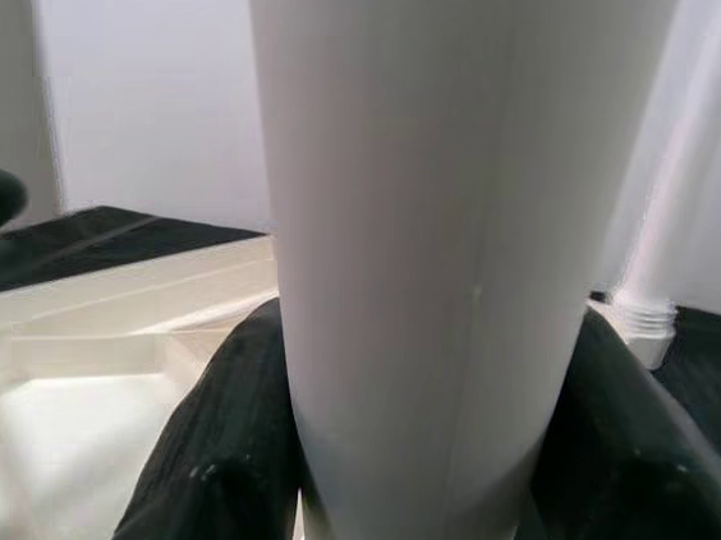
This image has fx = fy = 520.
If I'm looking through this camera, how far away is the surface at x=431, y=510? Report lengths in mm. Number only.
62
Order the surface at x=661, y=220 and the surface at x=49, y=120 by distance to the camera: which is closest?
surface at x=661, y=220
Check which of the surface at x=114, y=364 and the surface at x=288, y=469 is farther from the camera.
surface at x=114, y=364
